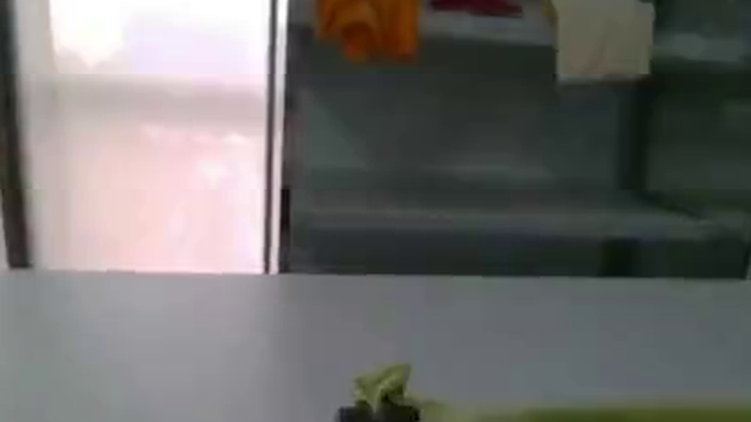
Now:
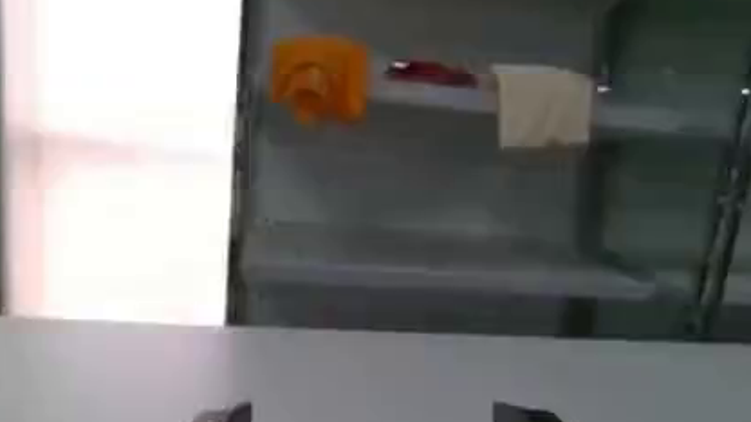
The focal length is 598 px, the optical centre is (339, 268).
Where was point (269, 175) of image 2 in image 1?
[305, 120]
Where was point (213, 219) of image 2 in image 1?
[243, 167]
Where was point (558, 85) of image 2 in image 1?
[619, 13]
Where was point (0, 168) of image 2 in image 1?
[21, 120]
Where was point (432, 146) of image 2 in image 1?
[473, 85]
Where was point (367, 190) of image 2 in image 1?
[405, 132]
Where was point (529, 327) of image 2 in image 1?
[570, 271]
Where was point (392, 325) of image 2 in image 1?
[432, 272]
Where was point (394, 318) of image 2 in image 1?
[433, 264]
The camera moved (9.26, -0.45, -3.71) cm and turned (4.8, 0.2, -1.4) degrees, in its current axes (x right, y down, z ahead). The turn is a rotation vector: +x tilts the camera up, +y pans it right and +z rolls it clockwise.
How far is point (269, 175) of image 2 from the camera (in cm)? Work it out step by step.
Match in image 1: (305, 120)
Lens distortion: small
With the camera's turn undone = (305, 120) rotated by (-4.8, -0.2, 1.4) degrees = (306, 171)
Disparity in x = 306 − 269 = 37 px
Pixels from centre = 306 − 339 = -33 px
Depth = (focal length × move right − pixels from centre × move ahead) / disparity = (598 × 9.26 − (-33) × (-3.71)) / 37 = (5537.48 − 122.43) / 37 = 5415.05 / 37 = 146.4 cm
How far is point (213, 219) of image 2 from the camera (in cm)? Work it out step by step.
Match in image 1: (243, 167)
Lens distortion: small
With the camera's turn undone = (243, 167) rotated by (-4.8, -0.2, 1.4) degrees = (244, 216)
Disparity in x = 244 − 213 = 31 px
Pixels from centre = 244 − 339 = -95 px
Depth = (focal length × move right − pixels from centre × move ahead) / disparity = (598 × 9.26 − (-95) × (-3.71)) / 31 = (5537.48 − 352.45) / 31 = 5185.03 / 31 = 167.3 cm
